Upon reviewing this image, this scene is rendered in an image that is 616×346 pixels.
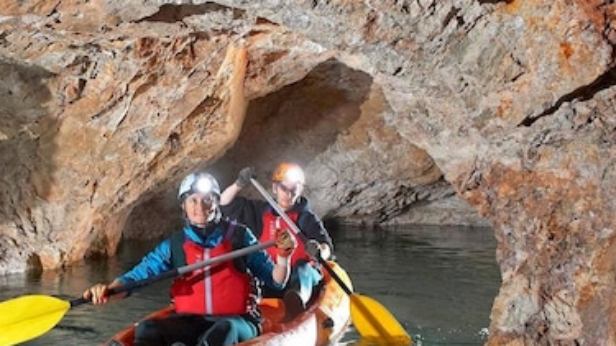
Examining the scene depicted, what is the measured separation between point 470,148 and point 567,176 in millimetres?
550

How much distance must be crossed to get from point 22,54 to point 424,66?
4739 millimetres

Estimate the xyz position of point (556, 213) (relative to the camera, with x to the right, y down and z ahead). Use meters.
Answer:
(1.23, 0.21, 4.76)

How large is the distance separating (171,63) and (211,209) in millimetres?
3919

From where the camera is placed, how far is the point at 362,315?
712cm

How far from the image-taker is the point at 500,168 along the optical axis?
496cm

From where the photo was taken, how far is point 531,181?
483cm

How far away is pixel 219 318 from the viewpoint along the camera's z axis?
5.88m

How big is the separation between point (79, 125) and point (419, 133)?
6.08 metres

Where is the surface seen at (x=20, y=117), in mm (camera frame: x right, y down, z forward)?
(-3288, -652, 10094)

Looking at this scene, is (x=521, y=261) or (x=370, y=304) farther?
(x=370, y=304)

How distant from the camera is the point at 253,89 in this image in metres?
11.6

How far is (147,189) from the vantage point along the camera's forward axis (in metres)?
12.0

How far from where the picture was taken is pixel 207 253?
6.08 metres

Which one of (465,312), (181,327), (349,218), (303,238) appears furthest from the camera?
(349,218)

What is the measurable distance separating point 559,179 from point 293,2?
1624mm

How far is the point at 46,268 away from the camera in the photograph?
1165cm

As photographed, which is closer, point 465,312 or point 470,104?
point 470,104

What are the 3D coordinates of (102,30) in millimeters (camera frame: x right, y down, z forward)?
(-1750, -1225, 7640)

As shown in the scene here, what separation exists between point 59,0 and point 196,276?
2345 mm

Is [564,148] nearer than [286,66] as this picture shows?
Yes

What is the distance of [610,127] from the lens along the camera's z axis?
14.9ft

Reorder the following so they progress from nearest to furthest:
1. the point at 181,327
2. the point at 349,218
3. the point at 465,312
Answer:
the point at 181,327, the point at 465,312, the point at 349,218
